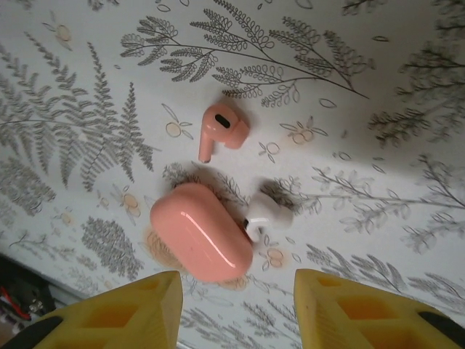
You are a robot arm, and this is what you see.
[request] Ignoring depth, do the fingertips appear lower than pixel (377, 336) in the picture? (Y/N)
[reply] N
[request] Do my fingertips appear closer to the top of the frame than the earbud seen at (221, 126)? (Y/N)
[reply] N
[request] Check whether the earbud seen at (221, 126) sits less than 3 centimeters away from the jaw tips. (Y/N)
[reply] N
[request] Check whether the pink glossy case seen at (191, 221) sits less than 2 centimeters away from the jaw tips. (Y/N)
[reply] N
